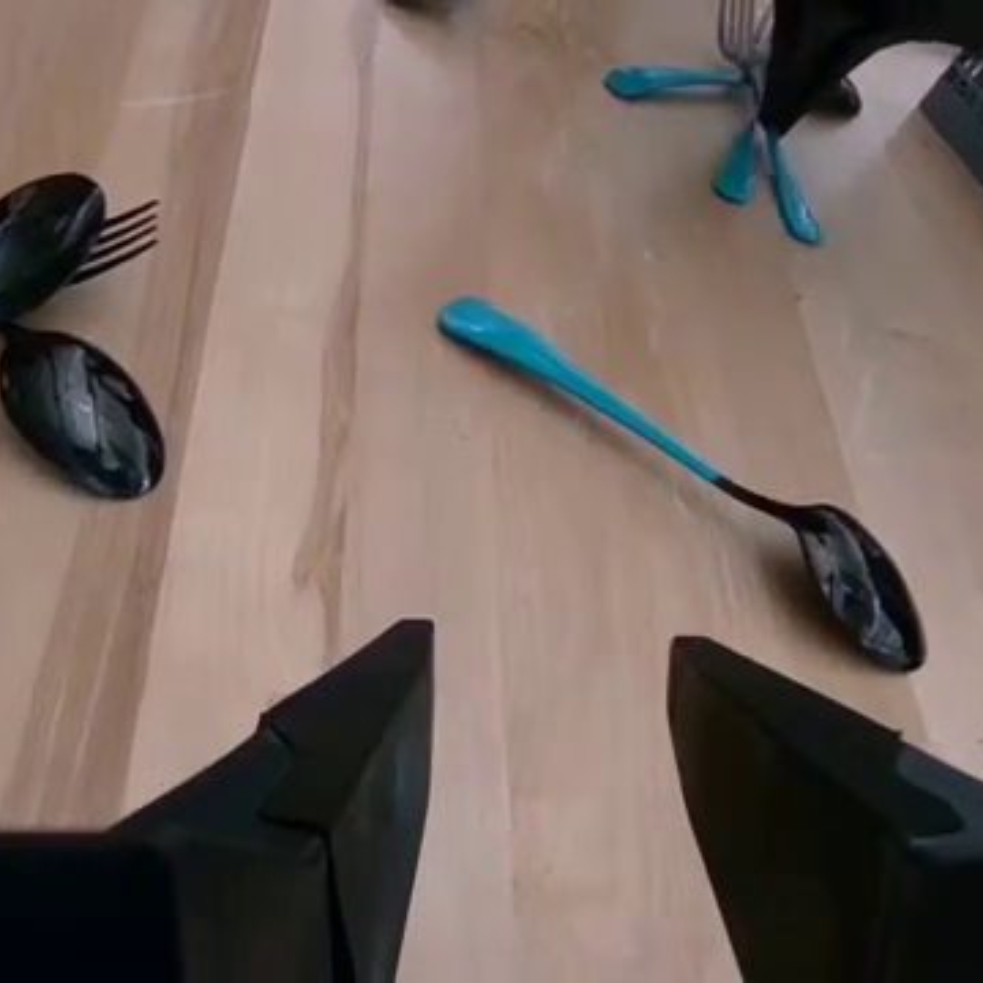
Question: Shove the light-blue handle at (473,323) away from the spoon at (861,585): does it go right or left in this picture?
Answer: left

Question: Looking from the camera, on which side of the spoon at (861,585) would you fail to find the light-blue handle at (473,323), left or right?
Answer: right

